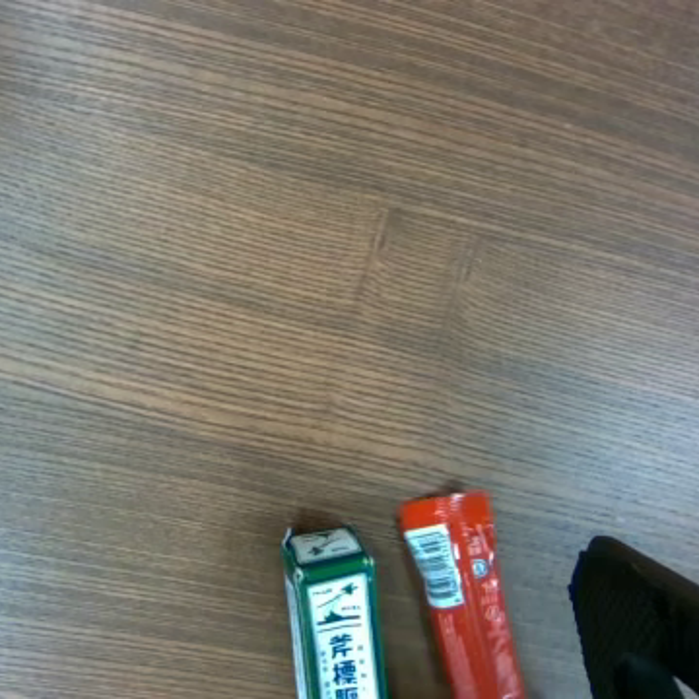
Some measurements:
The distance separating the orange plastic packet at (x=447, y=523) from the fingertips is 0.172 metres.
